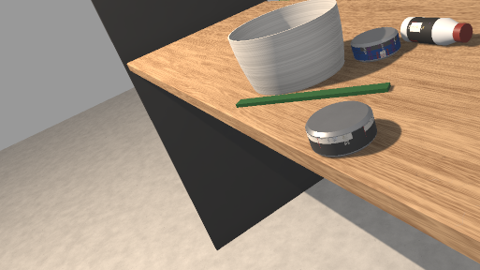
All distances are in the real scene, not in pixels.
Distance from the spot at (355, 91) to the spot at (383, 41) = 5.3 inches
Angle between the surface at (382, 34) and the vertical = 89 deg
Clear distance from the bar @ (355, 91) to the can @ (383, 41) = 4.1 inches
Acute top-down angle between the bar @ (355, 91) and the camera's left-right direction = 31 deg
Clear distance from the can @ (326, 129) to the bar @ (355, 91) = 3.2 inches
